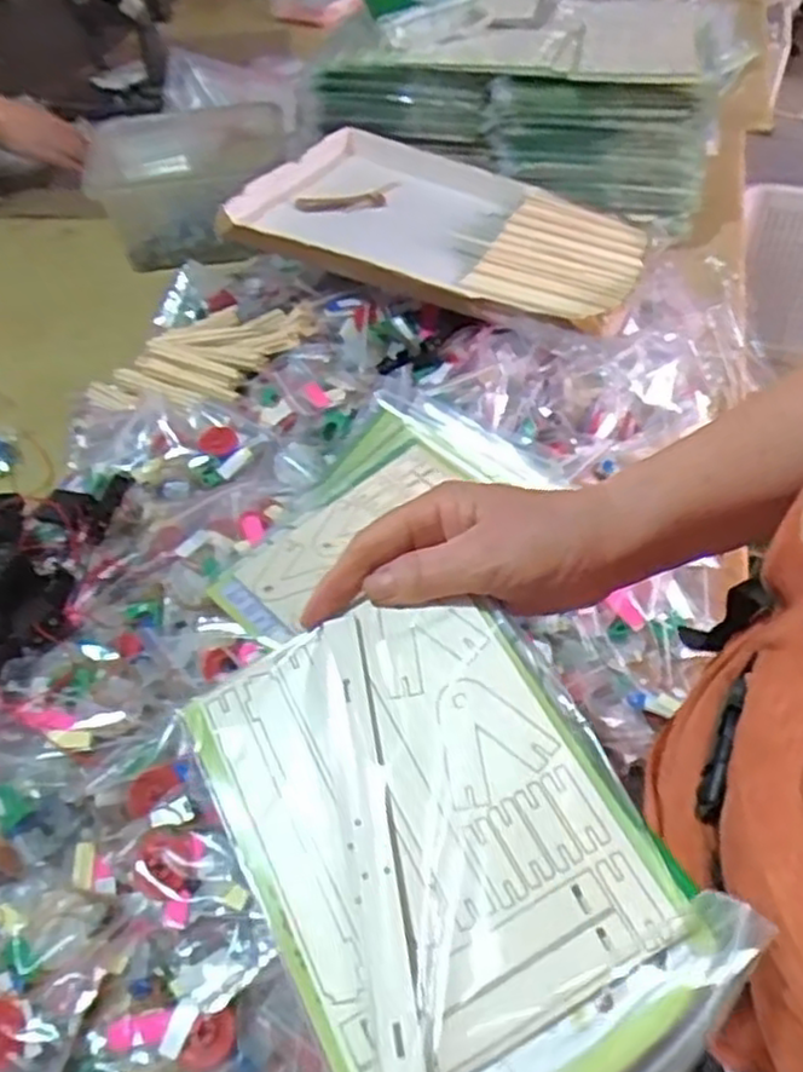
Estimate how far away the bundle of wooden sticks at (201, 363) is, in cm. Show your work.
Edges: (90, 404), (317, 317)
Actual size ~ 24.0 cm
Size in the image = sqrt((317 - 90)**2 + (404 - 317)**2) = 243 px
Focal length ~ 850 px
Depth = focal length * actual size / size in the image = 850 * 24.0 / 243 = 84.0 cm
